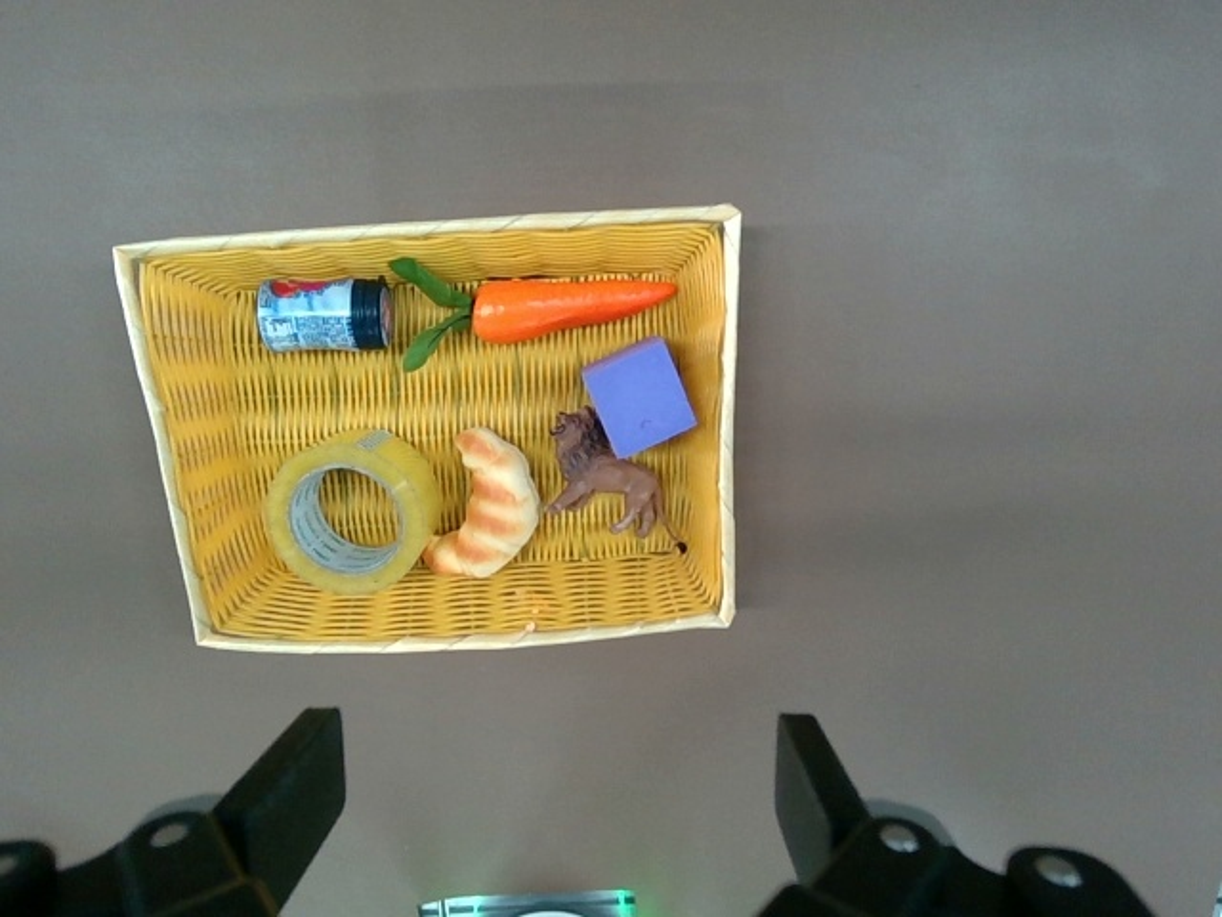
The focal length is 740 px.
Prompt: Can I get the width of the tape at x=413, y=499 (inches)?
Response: 4.4 inches

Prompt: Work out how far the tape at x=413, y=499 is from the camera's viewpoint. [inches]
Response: 20.1 inches

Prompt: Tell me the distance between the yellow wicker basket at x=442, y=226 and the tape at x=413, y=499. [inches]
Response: 7.2 inches

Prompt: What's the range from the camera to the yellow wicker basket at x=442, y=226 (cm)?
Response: 45.7 centimeters

